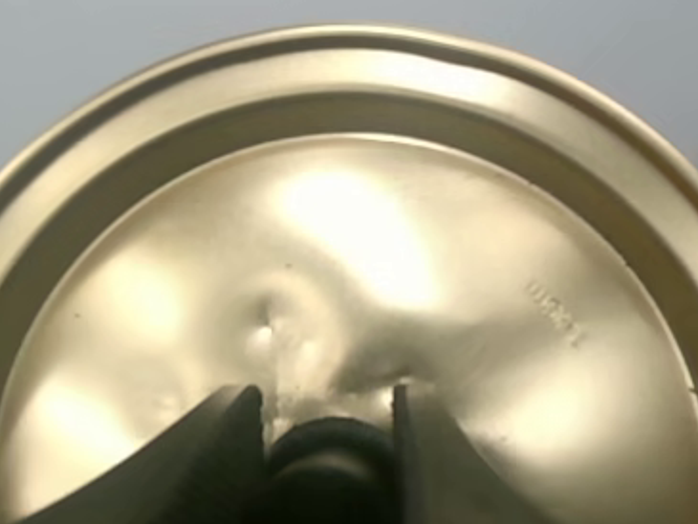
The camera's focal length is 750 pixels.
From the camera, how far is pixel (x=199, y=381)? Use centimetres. About 14.2 cm from the camera.
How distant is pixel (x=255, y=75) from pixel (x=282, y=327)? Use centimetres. About 4.7 cm apart.
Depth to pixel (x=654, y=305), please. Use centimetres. Pixel (x=654, y=305) sits about 13.4 cm away.
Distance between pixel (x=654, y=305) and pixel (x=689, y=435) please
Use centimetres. Around 2.4 cm.
